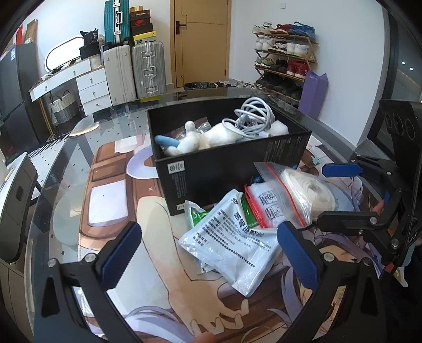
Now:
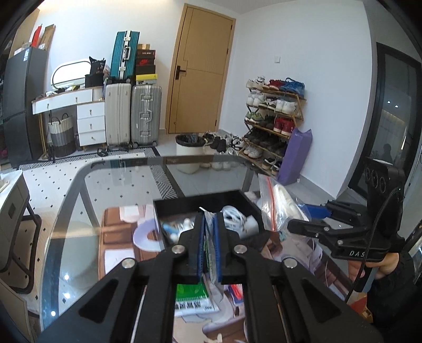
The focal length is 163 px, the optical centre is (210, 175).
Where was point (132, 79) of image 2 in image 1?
[129, 41]
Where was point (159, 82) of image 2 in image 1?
[160, 39]
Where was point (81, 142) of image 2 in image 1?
[87, 112]
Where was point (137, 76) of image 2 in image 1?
[134, 36]
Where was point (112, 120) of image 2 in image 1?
[115, 83]
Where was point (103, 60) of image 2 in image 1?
[96, 30]
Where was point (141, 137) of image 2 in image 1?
[148, 94]
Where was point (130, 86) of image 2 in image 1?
[129, 47]
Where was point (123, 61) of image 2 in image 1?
[117, 26]
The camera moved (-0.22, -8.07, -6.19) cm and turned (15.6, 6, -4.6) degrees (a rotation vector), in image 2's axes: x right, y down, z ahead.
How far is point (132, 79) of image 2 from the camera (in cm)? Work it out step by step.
Match in image 1: (129, 41)
Lens distortion: too large to triangulate
Depth ≈ 141.0 cm
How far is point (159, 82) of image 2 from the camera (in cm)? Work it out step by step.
Match in image 1: (160, 39)
Lens distortion: too large to triangulate
Depth ≈ 191.1 cm
